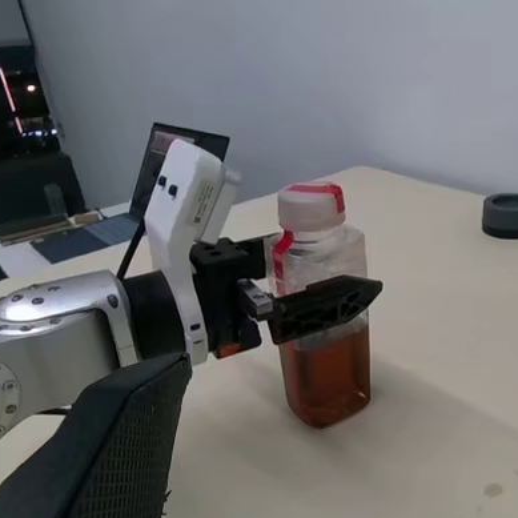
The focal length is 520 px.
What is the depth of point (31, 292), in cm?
24.5
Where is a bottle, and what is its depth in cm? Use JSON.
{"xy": [328, 362], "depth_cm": 33.1}
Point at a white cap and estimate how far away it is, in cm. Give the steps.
Pixel: (310, 205)
Edge pixels: (278, 206), (344, 206)
Apparent size = 344 - 278 = 66 px
Physical size: about 3.6 cm
Depth = focal length * physical size / apparent size = 520 * 3.6 / 66 = 28.4 cm
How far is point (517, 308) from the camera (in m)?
0.468
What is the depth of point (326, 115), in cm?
85.0
